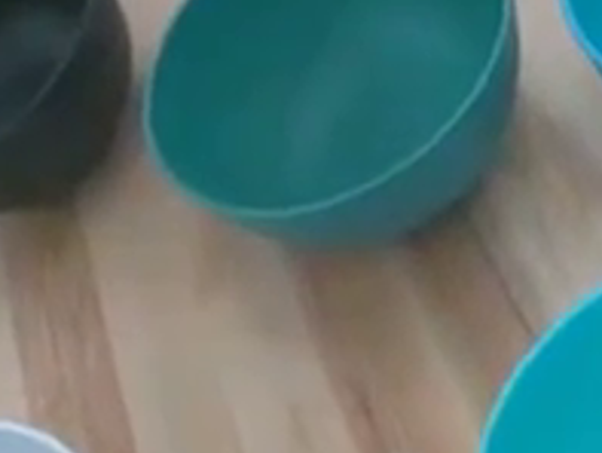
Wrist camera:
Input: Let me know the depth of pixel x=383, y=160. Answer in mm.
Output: 417 mm
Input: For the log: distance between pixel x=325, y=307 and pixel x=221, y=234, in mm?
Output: 70 mm
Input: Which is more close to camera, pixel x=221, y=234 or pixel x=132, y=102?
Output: pixel x=221, y=234
